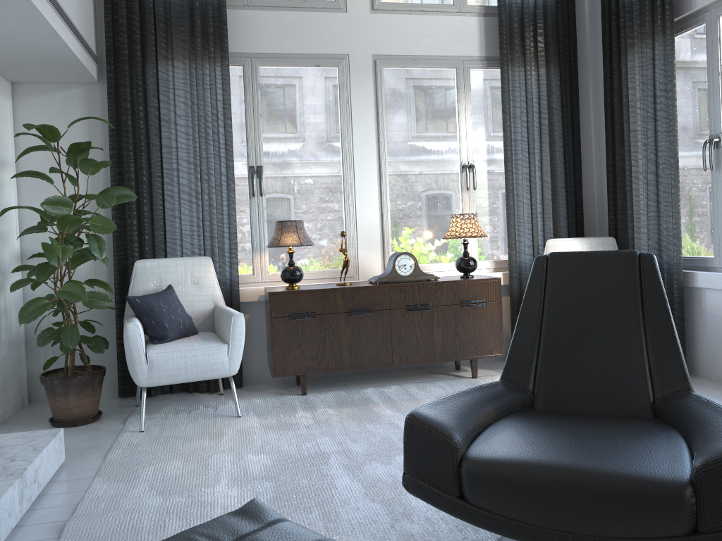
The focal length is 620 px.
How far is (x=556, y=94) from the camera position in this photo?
4250 millimetres

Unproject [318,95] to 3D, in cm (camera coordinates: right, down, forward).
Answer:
(-28, -97, 406)

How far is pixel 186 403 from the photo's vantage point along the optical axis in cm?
353

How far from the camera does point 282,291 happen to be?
138 inches

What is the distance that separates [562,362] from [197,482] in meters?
1.40

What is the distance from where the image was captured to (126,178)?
3650 mm

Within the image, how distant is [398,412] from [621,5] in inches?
115

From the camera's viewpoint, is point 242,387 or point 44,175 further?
point 242,387

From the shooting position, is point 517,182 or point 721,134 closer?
point 721,134

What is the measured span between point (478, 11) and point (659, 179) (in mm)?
1634

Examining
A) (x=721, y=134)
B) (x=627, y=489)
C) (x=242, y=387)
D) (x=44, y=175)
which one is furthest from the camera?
(x=242, y=387)

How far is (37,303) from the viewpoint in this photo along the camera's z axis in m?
2.98

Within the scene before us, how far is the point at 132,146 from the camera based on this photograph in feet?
12.1

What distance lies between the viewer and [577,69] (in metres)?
4.31

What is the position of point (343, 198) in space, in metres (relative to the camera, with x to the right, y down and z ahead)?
(-0.11, -0.31, 4.07)

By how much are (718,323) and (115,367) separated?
349cm

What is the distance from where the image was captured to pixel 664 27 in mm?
3640

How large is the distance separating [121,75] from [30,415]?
6.52ft

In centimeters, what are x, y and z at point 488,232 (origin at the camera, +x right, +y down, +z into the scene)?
(88, -9, 431)

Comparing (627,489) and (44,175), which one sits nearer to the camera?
(627,489)

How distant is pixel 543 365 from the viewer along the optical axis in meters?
1.95

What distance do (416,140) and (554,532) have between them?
10.1 ft

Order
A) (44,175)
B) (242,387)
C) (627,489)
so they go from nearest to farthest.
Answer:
(627,489)
(44,175)
(242,387)
